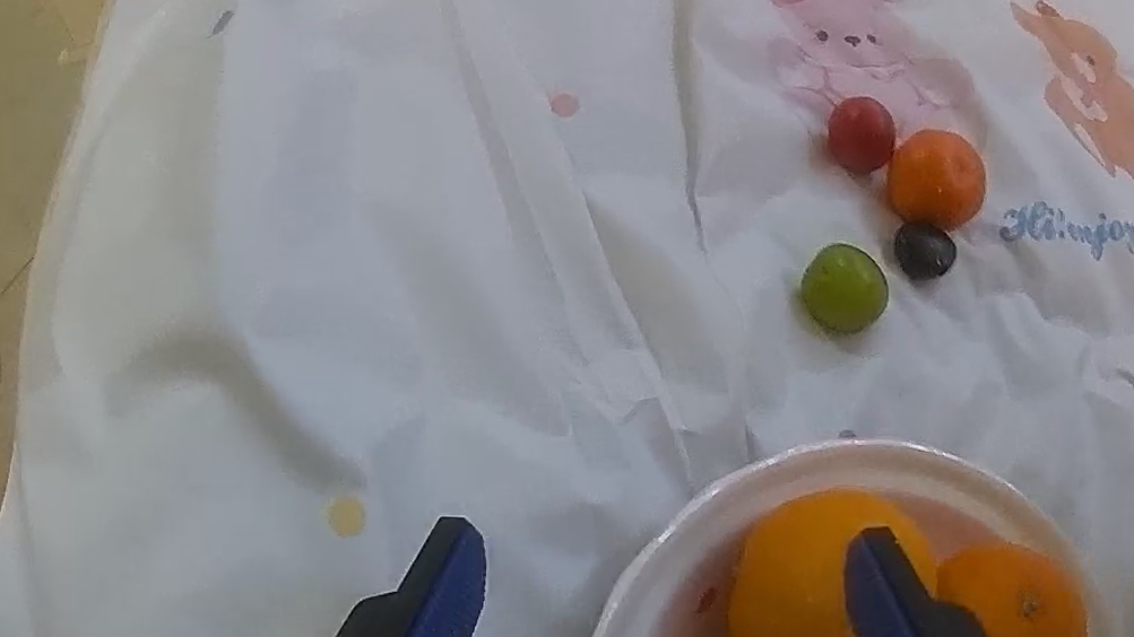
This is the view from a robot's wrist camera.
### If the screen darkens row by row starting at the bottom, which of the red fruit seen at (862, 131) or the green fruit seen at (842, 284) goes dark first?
the green fruit

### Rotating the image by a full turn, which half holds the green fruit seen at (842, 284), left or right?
right

